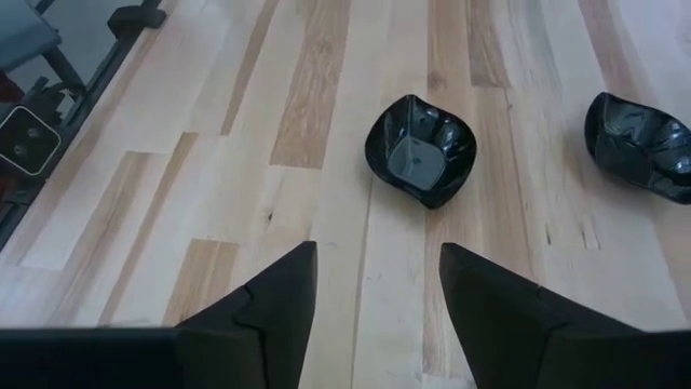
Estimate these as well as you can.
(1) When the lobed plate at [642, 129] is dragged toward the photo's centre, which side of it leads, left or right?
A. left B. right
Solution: A.
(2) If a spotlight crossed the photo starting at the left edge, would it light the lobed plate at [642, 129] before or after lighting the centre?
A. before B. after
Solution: B.
